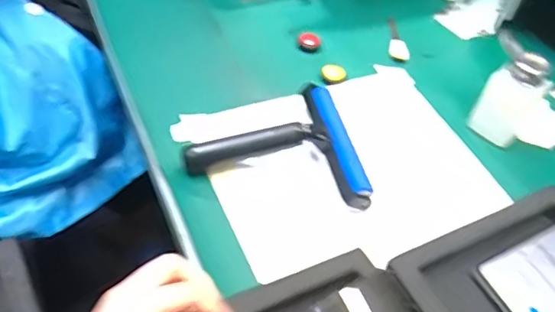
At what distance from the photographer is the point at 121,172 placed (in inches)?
32.35

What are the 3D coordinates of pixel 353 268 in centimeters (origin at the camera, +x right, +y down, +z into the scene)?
(6.4, 9.5, 44.6)

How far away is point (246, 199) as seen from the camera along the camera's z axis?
1.822 ft

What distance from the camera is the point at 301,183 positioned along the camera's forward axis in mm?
573

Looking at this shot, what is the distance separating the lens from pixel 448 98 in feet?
2.22

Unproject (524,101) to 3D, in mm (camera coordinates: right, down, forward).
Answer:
(280, -62, 598)

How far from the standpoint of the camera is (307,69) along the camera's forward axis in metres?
0.68

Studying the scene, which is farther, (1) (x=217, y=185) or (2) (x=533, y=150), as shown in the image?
(2) (x=533, y=150)

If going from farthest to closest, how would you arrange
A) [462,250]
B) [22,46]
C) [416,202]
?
[22,46] → [416,202] → [462,250]

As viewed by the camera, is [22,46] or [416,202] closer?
[416,202]

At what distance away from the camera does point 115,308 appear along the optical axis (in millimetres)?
351

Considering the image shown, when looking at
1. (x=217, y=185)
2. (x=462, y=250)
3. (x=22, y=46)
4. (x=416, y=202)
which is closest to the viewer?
(x=462, y=250)

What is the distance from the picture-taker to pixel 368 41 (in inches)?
28.54

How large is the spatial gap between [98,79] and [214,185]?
30.7 centimetres

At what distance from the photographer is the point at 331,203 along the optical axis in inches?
22.69

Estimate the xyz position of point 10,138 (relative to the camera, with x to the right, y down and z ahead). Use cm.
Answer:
(-34.4, -2.2, 68.0)

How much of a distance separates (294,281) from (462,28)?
533 millimetres

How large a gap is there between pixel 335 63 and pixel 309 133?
18.2 cm

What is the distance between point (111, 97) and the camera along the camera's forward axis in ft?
2.47

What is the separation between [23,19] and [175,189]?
0.36 metres

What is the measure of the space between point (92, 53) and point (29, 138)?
0.474 ft

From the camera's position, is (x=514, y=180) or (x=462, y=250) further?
(x=514, y=180)

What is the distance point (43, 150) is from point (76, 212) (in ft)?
0.37
